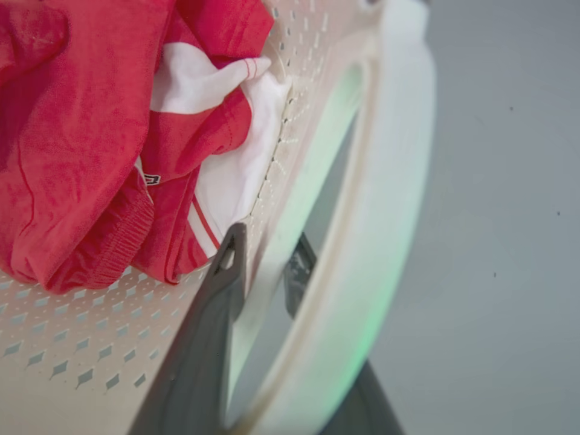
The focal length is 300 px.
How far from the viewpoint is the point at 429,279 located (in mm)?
236

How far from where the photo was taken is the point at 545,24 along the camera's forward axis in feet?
0.683

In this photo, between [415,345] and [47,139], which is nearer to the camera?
[47,139]

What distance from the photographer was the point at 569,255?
233mm

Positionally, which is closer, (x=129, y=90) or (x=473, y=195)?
(x=129, y=90)

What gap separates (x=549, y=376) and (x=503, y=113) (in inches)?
8.23

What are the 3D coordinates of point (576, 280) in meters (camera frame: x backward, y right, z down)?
(-0.235, 0.213, 0.047)

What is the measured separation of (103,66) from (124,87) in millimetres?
18

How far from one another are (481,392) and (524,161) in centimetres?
18.2

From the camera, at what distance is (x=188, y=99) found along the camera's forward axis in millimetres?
185

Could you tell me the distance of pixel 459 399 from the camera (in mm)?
250

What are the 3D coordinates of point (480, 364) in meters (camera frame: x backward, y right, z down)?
(-0.245, 0.148, 0.115)

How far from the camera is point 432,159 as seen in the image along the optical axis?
0.723 feet

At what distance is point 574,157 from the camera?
0.728 feet

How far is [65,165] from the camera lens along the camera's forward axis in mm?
159

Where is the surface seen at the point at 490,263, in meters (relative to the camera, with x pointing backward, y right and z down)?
(-0.234, 0.148, 0.034)

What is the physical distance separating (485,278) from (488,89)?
0.136m

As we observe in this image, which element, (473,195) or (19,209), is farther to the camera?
(473,195)

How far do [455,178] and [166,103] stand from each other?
20.7 centimetres

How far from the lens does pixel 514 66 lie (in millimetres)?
213

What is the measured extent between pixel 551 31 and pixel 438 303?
20.5 cm
